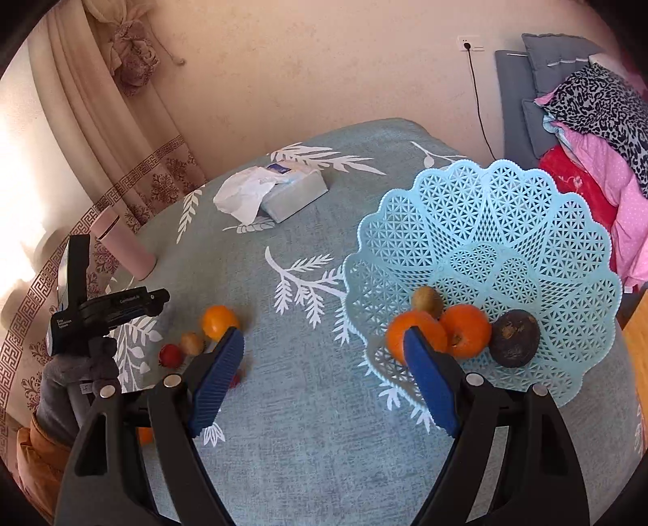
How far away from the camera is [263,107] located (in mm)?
960

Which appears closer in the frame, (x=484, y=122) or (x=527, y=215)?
(x=527, y=215)

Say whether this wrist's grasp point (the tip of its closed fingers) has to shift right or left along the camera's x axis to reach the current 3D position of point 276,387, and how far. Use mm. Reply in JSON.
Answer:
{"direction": "left", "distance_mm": 39}

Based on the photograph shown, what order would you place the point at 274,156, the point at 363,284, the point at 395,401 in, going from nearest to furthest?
1. the point at 395,401
2. the point at 363,284
3. the point at 274,156

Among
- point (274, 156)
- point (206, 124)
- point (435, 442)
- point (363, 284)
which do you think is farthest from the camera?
point (206, 124)

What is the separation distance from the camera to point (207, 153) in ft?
3.506

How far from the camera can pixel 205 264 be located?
0.349m

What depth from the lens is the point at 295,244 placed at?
30.5cm

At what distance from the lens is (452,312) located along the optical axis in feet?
0.482

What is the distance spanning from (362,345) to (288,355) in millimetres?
65

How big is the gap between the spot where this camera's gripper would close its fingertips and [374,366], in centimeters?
3.6

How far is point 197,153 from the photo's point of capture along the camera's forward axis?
105.6 cm

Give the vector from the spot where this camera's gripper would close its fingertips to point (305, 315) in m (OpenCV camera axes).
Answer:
(-0.016, 0.011, 0.102)

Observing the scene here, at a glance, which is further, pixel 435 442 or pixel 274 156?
pixel 274 156

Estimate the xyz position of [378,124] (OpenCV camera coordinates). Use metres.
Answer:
(0.117, -0.289, 0.445)

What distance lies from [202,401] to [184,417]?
1.1cm

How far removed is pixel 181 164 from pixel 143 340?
3.319 ft

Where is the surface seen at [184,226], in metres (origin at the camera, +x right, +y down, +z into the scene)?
(-0.293, -0.084, 0.474)

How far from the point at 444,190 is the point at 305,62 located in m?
1.047

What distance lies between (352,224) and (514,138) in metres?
1.445

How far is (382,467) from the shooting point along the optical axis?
123 mm

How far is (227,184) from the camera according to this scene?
362mm

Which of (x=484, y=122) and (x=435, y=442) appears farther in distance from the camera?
(x=484, y=122)

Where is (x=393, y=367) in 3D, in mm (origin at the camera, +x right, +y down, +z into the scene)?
(43, 61, 137)

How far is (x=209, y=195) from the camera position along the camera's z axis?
49.4 cm

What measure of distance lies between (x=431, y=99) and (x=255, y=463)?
1423 millimetres

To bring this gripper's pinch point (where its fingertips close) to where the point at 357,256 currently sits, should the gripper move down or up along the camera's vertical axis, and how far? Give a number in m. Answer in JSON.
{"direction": "up", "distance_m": 0.044}
